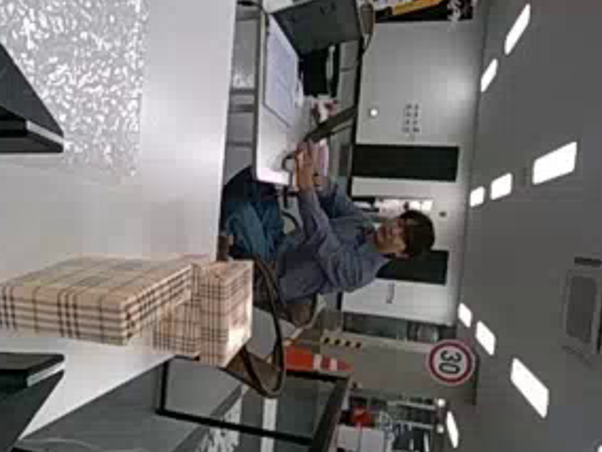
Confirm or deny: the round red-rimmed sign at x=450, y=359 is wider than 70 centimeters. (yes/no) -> No
